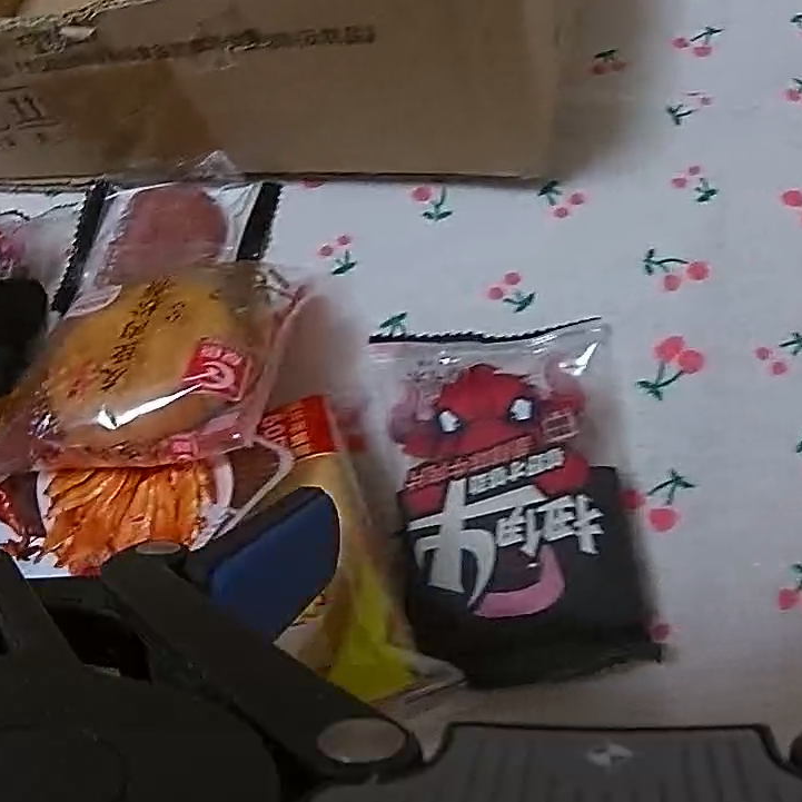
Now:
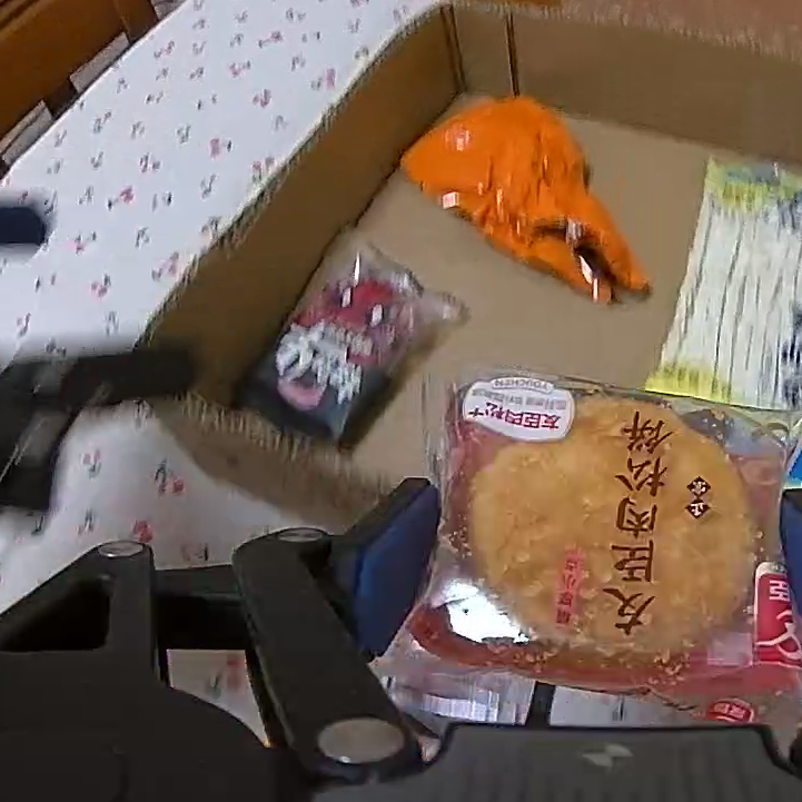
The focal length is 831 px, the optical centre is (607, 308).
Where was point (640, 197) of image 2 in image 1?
out of view
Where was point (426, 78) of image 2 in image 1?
out of view
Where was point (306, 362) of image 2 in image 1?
hidden
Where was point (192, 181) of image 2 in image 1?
out of view
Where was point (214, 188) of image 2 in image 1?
out of view
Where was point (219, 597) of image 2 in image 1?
on the gripper
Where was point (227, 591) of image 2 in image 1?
on the gripper
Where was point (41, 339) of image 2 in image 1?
out of view
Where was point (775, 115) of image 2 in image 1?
out of view
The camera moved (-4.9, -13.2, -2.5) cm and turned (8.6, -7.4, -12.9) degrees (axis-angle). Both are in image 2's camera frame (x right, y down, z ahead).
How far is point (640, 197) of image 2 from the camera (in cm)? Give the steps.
Same point in image 1: out of view, so can't triangulate
Estimated depth ≈ 39.4 cm
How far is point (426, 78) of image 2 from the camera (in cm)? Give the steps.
Same point in image 1: out of view, so can't triangulate
Estimated depth ≈ 40.5 cm
